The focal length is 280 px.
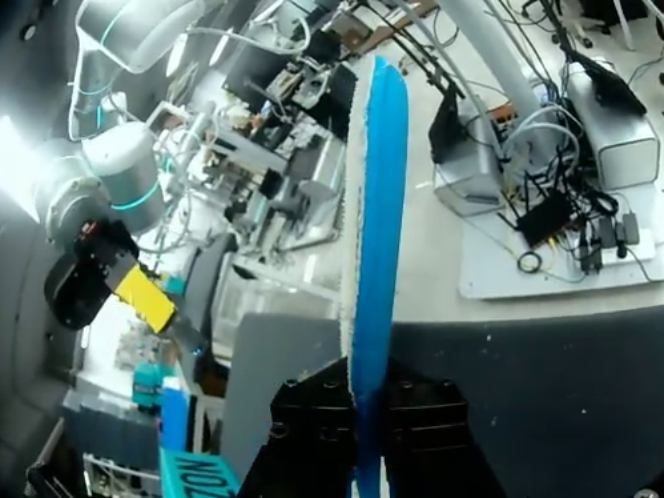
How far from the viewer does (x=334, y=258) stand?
1.798 metres

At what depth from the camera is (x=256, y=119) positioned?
90.47 inches

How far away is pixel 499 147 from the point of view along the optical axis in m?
0.655

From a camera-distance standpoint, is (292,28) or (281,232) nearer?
(281,232)

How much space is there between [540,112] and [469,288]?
0.638 meters

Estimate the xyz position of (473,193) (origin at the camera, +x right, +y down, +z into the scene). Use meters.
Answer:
(0.466, -0.191, 0.844)

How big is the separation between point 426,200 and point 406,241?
0.238 m

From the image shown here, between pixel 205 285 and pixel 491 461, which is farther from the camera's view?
pixel 205 285

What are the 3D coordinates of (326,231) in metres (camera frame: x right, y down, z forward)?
(-0.036, -0.120, 1.888)

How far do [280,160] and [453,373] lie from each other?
7.033ft

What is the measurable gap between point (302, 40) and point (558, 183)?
13.286ft

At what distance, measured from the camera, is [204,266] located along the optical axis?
5.102 feet

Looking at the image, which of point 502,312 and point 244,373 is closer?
point 244,373

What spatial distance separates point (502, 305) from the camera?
82.3 cm

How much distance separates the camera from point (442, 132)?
796 mm

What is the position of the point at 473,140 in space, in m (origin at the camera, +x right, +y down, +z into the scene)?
(0.464, -0.376, 0.815)

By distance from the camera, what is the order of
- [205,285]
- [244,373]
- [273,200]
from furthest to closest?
1. [273,200]
2. [205,285]
3. [244,373]

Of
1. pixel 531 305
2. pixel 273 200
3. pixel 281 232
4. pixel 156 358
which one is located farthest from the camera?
pixel 156 358

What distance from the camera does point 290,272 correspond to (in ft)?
7.362

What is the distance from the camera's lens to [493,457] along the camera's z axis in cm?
13.8

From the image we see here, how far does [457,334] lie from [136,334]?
6844mm

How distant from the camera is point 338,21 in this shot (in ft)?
11.343

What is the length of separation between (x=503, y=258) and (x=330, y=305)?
0.992 meters
